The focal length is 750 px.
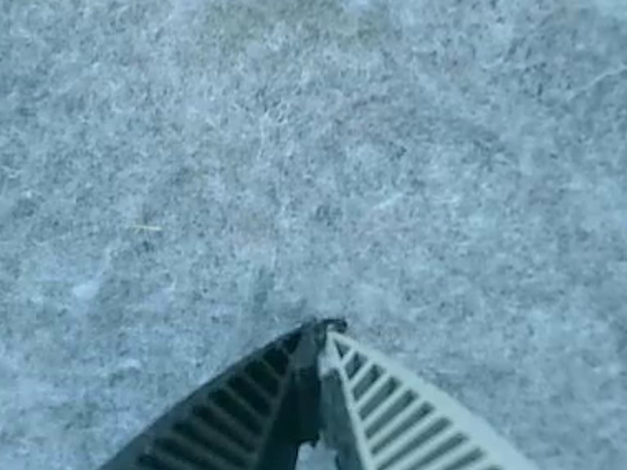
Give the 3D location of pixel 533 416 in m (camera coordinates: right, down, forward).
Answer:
(0.037, 0.031, 0.126)

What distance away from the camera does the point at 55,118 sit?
156mm

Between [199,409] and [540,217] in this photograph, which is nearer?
[199,409]

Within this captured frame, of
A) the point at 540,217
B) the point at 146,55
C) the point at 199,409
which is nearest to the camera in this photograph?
the point at 199,409

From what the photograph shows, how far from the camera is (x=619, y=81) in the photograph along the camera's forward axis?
127 millimetres

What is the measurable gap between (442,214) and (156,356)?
6.2 centimetres

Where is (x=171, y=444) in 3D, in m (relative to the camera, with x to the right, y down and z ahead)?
(-0.019, 0.027, 0.099)

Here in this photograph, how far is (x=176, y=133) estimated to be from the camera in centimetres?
14.9

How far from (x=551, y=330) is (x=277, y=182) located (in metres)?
0.057

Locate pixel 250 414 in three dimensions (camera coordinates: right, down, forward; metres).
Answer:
(-0.009, 0.026, 0.107)

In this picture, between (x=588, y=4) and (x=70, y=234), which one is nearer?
(x=588, y=4)

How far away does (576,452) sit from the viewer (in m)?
0.124

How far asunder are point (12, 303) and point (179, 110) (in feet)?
0.173

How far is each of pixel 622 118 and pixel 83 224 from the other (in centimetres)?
10.4

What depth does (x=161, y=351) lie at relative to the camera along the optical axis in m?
0.146

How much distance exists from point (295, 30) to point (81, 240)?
6.0 cm

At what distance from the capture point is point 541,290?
12.8cm

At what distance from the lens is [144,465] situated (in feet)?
0.311

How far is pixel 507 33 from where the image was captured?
0.436 ft

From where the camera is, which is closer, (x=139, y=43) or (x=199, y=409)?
(x=199, y=409)

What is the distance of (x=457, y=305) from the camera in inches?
5.16

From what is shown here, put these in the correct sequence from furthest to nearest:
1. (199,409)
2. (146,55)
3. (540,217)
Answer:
(146,55) → (540,217) → (199,409)

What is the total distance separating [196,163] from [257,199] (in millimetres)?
15
